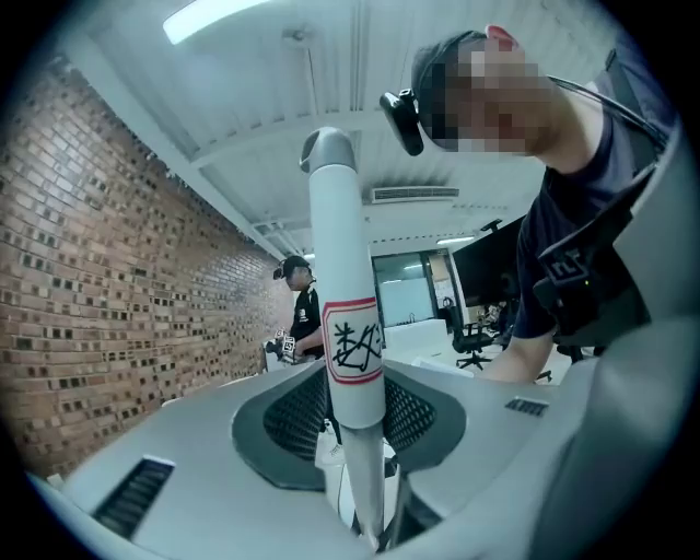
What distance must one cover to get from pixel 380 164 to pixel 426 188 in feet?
2.586

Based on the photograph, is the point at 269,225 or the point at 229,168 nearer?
the point at 229,168

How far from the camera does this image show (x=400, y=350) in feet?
12.186

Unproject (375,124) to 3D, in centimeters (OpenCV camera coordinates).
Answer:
(31.0, -139.9, 120.4)

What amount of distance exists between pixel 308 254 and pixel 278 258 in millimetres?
819

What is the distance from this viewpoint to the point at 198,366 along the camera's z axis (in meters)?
1.067

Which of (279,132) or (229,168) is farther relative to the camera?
(229,168)

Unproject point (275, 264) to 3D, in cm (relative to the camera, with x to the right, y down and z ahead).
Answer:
(-143.0, -22.0, 336.9)

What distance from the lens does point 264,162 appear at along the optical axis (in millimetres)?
1599

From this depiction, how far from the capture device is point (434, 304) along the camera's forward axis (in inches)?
182.65

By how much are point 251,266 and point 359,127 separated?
2.277 metres

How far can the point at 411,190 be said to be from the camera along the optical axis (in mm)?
2138

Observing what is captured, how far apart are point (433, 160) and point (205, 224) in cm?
291.0

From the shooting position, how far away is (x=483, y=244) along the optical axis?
4.872ft

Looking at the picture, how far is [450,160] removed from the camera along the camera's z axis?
5.917 ft

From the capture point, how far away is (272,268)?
3203 mm
